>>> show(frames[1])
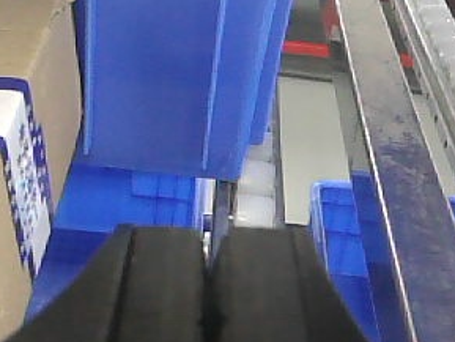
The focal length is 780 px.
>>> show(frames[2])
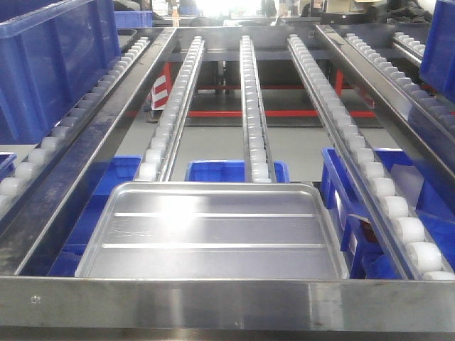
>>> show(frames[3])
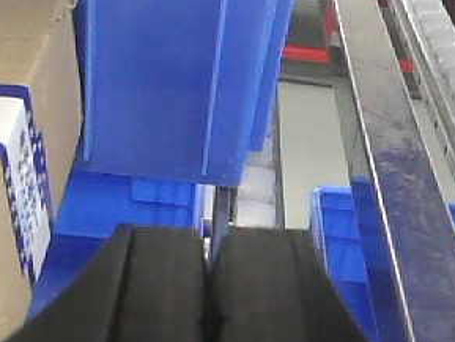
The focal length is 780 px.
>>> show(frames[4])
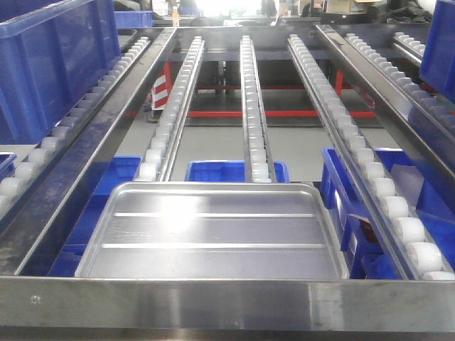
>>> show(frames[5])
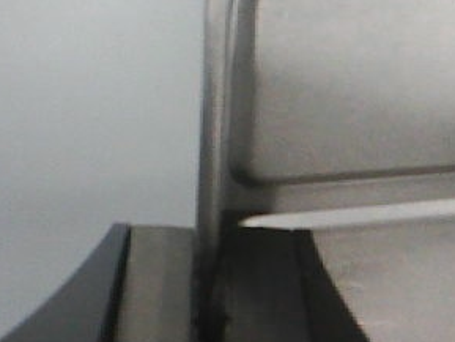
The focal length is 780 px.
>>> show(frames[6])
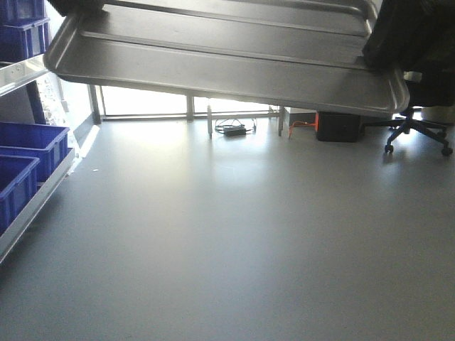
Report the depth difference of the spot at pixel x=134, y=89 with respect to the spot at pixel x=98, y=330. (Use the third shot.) 12.3 inches
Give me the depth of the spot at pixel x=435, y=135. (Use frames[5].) 5.9 inches
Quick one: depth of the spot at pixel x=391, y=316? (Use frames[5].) 6.9 inches
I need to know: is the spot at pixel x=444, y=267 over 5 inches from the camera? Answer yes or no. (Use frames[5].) yes
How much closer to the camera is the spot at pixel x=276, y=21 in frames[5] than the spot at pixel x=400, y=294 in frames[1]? 9.1 inches
